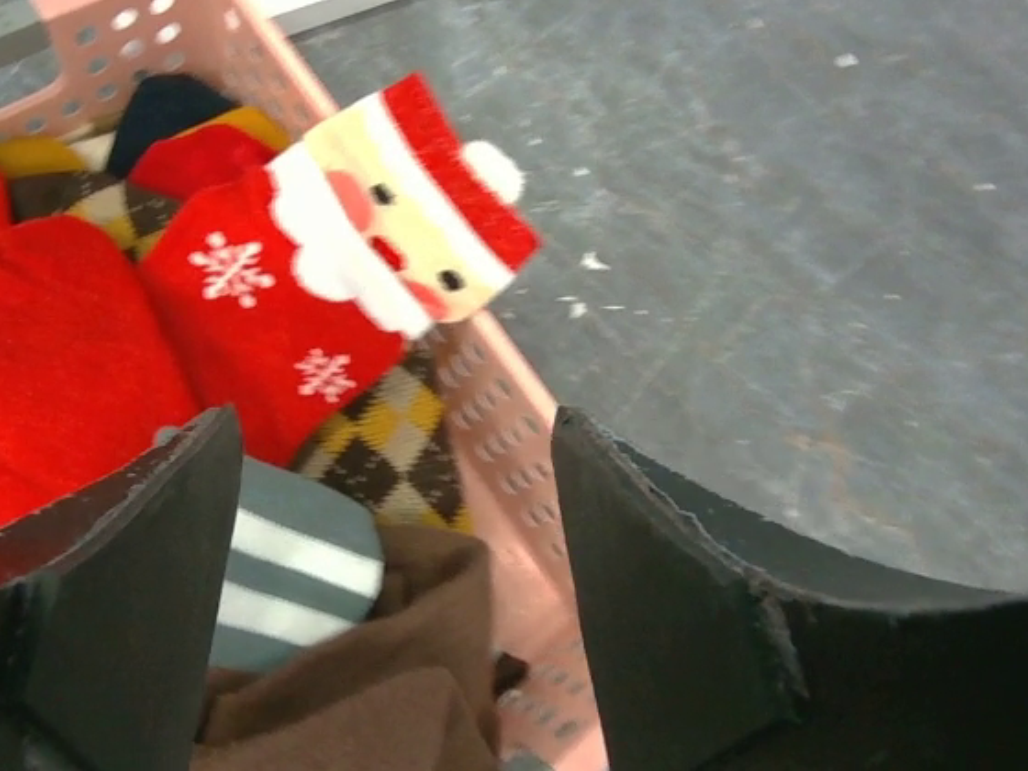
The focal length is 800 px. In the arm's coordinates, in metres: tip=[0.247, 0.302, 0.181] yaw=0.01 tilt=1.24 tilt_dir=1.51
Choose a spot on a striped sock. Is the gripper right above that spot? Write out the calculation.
Striped sock: at (300, 579)
Where the gripper would land: (343, 486)
Gap right in the image ≈ -0.011 m
Gap up in the image ≈ -0.025 m
Image right, in the arm's axes = (cos(yaw), sin(yaw)) = (cos(0.01), sin(0.01)) = (1.000, 0.010)
Image up, in the arm's axes = (-sin(yaw), cos(yaw)) = (-0.010, 1.000)
Move = gap right × image right + gap up × image up = -0.011 × (1.000, 0.010) + (-0.025) × (-0.010, 1.000) = (-0.011, -0.025) m
New position = tip + move = (0.247, 0.302) + (-0.011, -0.025) = (0.236, 0.277) m
Distance to move = √((-0.011)² + (-0.025)²) = 0.027 m
Lined up (within 0.02 m)? 0.027 ≥ 0.02, so no
